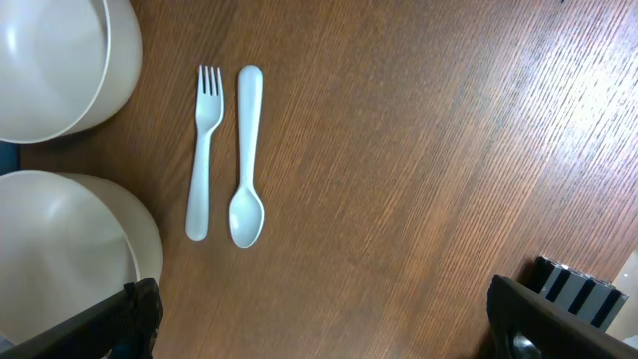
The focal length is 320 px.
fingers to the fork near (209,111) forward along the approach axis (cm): 21.5
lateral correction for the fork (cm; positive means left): +9.7
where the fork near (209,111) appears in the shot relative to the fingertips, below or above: above
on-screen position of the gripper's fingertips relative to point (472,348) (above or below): above
